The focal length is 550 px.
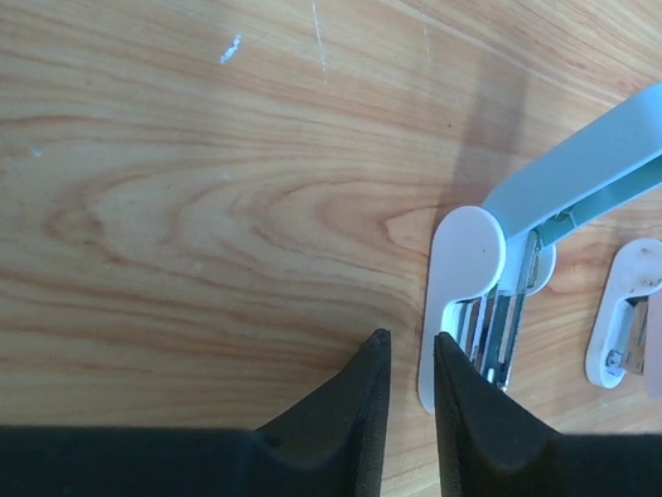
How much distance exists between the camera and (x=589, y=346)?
22.1 centimetres

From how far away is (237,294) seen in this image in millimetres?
126

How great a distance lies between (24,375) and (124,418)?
2.0 centimetres

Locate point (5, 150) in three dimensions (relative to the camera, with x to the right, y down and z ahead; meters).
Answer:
(-0.053, -0.016, 0.100)

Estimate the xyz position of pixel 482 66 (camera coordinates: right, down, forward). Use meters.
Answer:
(0.047, -0.056, 0.164)

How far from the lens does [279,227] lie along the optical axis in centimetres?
13.0

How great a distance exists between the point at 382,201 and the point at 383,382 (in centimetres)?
5.1

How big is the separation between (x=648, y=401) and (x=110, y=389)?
27.1 centimetres

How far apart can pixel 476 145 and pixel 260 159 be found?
0.07m

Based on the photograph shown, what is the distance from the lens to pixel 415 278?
157 millimetres

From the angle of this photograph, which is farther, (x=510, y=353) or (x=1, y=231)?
(x=510, y=353)

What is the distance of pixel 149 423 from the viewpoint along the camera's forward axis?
118 millimetres

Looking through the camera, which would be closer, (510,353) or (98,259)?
(98,259)

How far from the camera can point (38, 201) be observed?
10.3 centimetres

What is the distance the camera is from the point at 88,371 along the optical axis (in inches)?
4.34

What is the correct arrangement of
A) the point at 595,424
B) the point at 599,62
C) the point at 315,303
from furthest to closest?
the point at 595,424, the point at 599,62, the point at 315,303

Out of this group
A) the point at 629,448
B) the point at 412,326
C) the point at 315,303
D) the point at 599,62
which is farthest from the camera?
the point at 599,62

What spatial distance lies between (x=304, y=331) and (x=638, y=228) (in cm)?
18.4

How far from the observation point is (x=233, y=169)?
0.403 ft

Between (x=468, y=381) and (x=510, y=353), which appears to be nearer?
(x=468, y=381)

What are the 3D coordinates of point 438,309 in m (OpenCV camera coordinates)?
(0.032, 0.018, 0.156)

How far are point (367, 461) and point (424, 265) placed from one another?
0.08 meters

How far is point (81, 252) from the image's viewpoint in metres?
0.11
